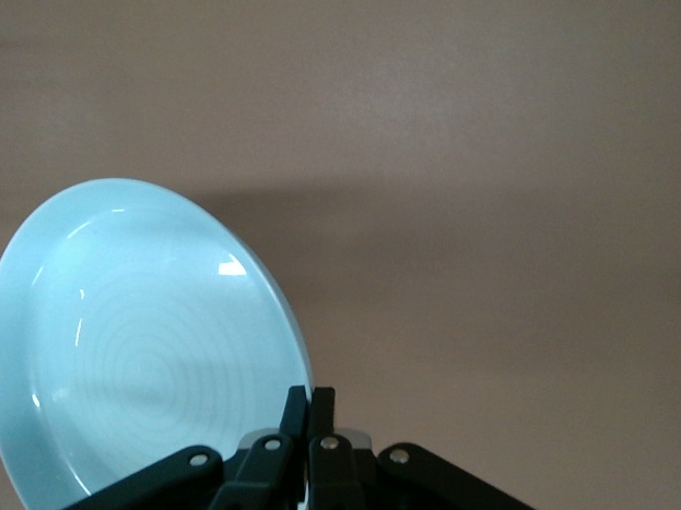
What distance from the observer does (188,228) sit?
0.571ft

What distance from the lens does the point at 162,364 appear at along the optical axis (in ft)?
0.598

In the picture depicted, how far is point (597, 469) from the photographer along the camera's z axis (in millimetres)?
485

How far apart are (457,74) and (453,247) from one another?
0.160 metres

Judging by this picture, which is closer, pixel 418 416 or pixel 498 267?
pixel 498 267

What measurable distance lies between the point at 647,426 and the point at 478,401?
0.628 feet

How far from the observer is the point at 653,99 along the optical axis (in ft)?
1.237

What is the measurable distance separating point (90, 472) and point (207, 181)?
277 mm

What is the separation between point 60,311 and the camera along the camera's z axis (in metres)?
0.197

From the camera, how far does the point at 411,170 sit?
403 millimetres

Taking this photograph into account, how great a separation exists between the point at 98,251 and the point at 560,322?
426mm

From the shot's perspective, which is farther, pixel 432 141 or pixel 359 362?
pixel 359 362

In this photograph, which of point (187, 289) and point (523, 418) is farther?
point (523, 418)

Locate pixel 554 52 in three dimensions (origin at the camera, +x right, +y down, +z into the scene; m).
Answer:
(0.189, -0.178, 0.370)

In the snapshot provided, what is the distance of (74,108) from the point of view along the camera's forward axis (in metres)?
0.399

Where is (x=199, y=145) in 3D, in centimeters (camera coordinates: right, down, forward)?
(-13.5, -10.5, 40.4)

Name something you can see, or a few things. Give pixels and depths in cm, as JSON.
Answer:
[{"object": "plate", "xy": [140, 354], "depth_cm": 18.6}]

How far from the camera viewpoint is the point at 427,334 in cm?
44.8
